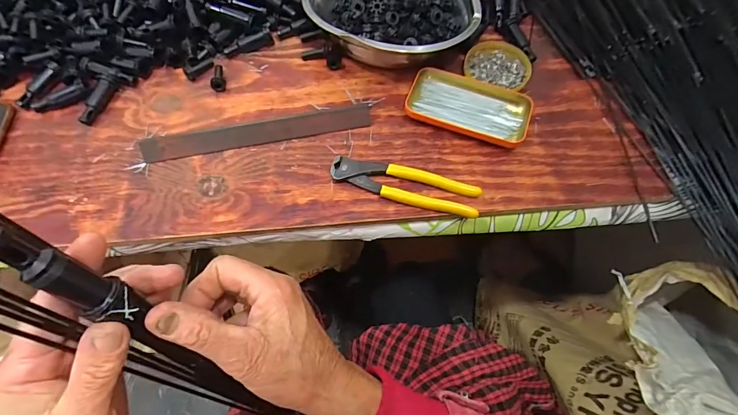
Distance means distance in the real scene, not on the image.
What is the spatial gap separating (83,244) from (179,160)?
26.2 cm

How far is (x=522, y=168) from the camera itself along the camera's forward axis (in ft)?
1.46

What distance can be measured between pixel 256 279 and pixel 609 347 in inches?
28.43

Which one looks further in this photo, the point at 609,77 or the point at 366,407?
the point at 609,77

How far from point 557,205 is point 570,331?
489 mm

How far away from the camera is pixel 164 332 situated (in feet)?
0.72

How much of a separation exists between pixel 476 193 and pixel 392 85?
0.610ft

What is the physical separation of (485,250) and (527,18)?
0.78 m

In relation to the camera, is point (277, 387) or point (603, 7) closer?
point (277, 387)

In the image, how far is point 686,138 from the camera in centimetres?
45.2

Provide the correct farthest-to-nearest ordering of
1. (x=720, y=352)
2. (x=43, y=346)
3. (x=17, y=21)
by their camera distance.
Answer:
(x=720, y=352) → (x=17, y=21) → (x=43, y=346)

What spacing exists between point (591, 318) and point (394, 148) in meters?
0.64

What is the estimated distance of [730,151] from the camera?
1.432 feet

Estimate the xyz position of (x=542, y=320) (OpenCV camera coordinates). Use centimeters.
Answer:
(38.5, 25.0, 84.3)

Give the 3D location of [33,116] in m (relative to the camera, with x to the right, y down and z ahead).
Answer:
(-0.419, -0.113, 0.475)

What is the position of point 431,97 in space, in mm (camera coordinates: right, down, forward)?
(78, -140, 482)

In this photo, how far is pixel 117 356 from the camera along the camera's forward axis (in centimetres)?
20.9

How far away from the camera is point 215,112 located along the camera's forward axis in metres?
0.48

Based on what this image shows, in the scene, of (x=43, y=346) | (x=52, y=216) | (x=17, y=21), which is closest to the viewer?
(x=43, y=346)

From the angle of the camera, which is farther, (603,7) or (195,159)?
(603,7)

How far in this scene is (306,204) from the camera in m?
0.42

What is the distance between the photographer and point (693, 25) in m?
0.49

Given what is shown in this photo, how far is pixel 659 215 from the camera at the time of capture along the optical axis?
0.45 m
